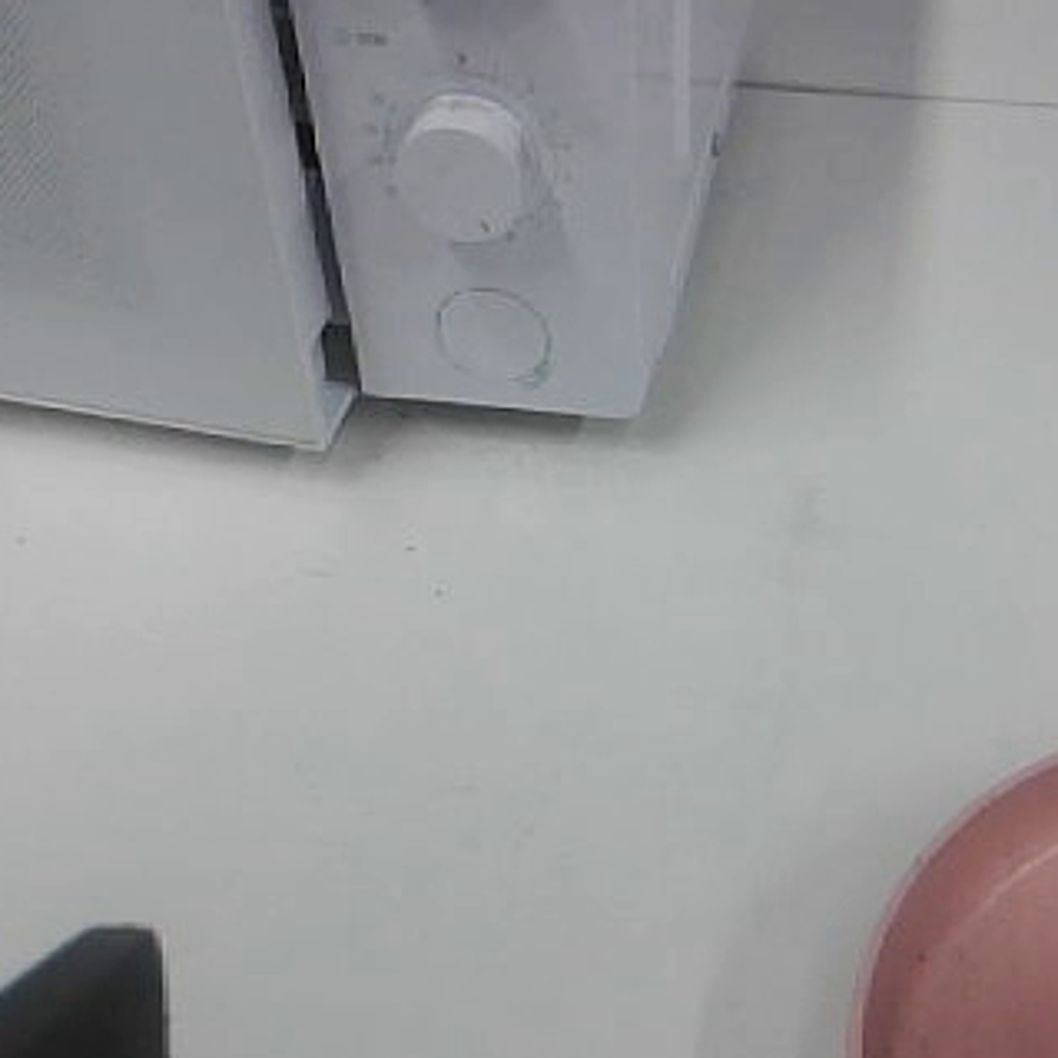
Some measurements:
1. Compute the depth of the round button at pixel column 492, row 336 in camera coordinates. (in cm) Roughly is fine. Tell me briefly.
About 51 cm from the camera.
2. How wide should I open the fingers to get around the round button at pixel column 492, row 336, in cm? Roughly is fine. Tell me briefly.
Probably around 3 cm.
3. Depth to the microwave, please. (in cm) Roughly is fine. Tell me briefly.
I'd estimate 47 cm.
